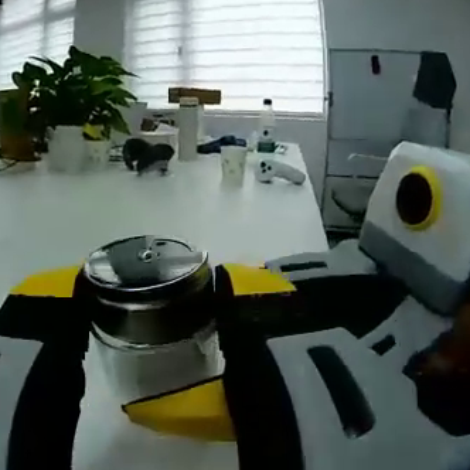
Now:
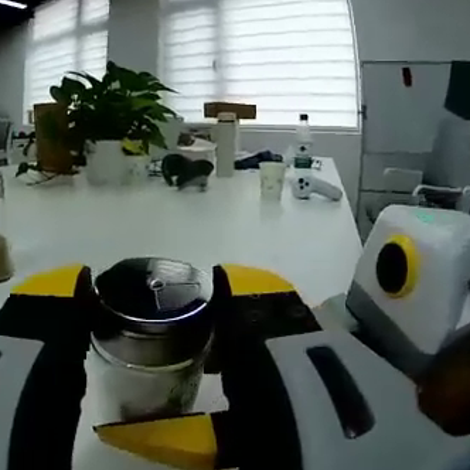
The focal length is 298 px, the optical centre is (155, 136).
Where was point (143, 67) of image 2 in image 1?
[106, 52]
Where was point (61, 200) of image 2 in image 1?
[23, 187]
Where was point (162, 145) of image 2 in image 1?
[124, 130]
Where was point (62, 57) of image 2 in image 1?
[28, 44]
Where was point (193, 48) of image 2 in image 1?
[159, 34]
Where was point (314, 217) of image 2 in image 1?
[277, 200]
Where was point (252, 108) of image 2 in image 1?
[217, 93]
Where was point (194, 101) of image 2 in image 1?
[159, 86]
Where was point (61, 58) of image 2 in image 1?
[27, 45]
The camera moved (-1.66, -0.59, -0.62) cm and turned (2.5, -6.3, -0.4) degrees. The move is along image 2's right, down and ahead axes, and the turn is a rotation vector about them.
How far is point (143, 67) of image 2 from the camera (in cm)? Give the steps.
Same point in image 1: (106, 52)
Lens distortion: small
Corrected for the turn = (106, 52) rotated by (-2.5, 6.3, 0.4) degrees = (140, 67)
Shift in x = 140 - 143 = -3 px, too small to triangulate
Estimated depth ≈ 273.1 cm
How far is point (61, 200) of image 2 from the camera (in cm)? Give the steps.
Same point in image 1: (23, 187)
Lens distortion: too large to triangulate
Estimated depth ≈ 65.4 cm
